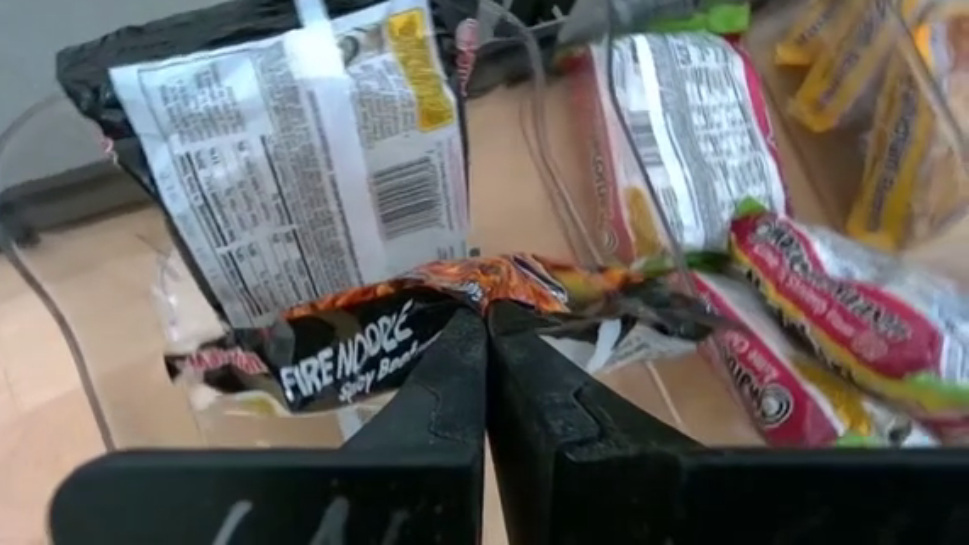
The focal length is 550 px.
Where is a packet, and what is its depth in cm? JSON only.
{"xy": [812, 411], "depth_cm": 18.3}
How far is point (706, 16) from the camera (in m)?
0.297
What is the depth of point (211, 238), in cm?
17.1
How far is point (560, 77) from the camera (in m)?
0.295
